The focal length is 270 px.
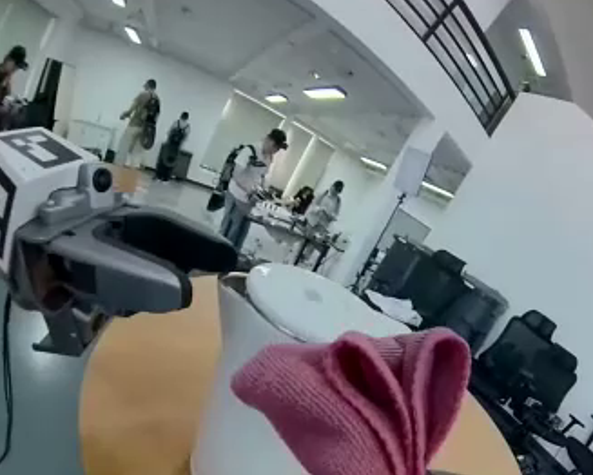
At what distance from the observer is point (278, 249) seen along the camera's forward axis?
133.35 inches

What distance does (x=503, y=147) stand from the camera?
9.747 ft

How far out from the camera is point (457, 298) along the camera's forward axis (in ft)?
6.920

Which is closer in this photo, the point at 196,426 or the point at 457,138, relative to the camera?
the point at 196,426

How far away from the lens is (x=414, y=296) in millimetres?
2502

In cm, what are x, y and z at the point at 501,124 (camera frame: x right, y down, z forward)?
(250.5, -173.5, 311.4)

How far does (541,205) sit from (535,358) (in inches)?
67.92

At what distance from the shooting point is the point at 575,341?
5.090 feet

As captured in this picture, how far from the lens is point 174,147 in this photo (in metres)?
6.536

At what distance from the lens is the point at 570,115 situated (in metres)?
2.341

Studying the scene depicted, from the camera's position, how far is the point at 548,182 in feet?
7.653

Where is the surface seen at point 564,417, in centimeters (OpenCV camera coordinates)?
(242.1, 152.6, 133.3)

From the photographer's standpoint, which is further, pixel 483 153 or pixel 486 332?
pixel 483 153

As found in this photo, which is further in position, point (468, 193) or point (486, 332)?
point (468, 193)

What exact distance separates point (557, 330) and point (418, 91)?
112.57 inches

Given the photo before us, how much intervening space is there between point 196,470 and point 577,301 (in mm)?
3079

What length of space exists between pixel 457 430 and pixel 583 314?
246.6 centimetres
